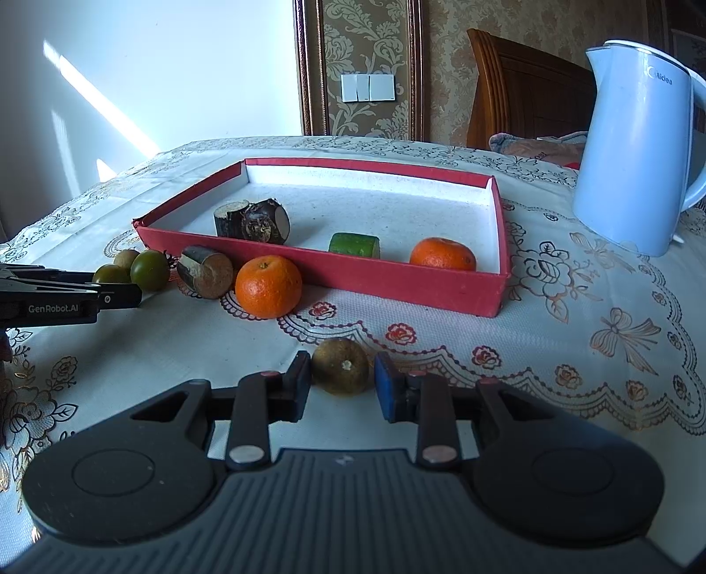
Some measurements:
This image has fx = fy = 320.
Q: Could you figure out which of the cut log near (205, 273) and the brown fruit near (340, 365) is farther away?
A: the cut log
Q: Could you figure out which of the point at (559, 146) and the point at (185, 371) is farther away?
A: the point at (559, 146)
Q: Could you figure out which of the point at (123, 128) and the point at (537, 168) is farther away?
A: the point at (123, 128)
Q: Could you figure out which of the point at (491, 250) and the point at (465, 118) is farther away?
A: the point at (465, 118)
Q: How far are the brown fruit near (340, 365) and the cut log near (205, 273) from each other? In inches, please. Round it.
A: 5 inches
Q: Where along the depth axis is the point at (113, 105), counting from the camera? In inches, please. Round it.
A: 29 inches
